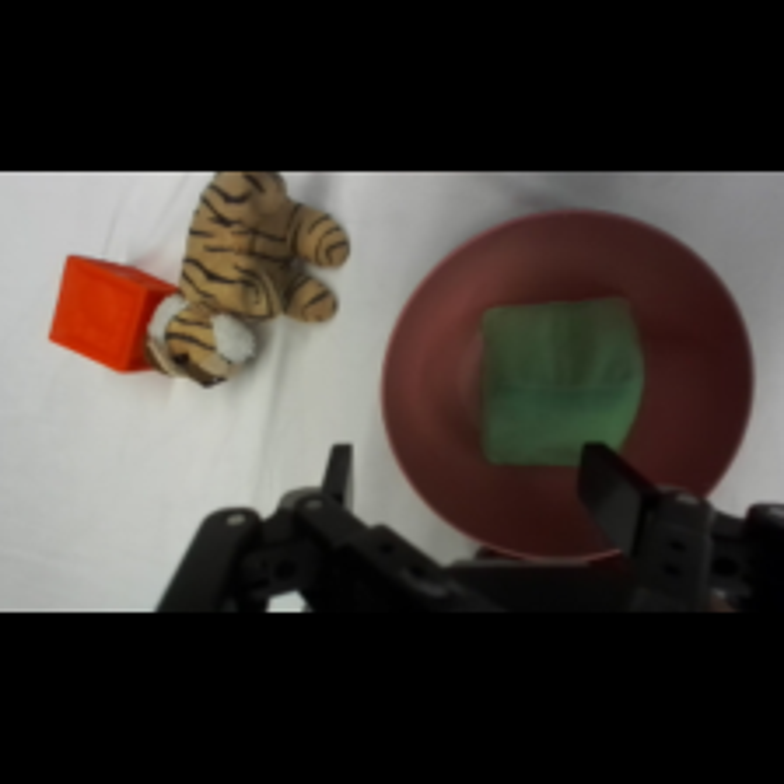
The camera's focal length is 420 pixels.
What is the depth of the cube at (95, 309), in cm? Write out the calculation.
Real span ~ 5.6 cm
Endpoints: (62, 297), (144, 327)
Span in the image = sqrt((144 - 62)**2 + (327 - 297)**2) = 87 px
Depth = focal length * real span / span in the image = 420 * 5.6 / 87 = 27.0 cm
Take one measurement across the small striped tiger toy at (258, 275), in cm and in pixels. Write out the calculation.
Real span ~ 12.1 cm
Endpoints: (216, 382), (289, 200)
Span in the image = sqrt((289 - 216)**2 + (382 - 200)**2) = 196 px
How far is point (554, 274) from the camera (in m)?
0.244
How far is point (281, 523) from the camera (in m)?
0.105
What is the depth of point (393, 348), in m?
0.225
